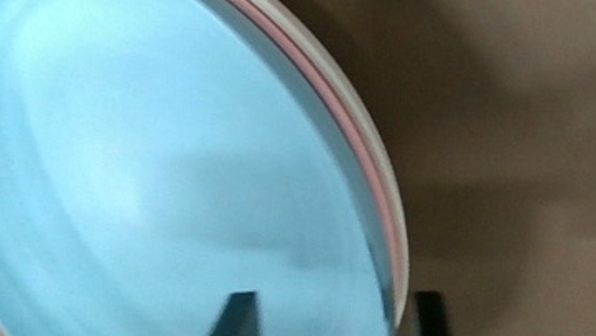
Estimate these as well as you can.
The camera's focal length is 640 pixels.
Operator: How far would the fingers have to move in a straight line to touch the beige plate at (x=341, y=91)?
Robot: 60mm
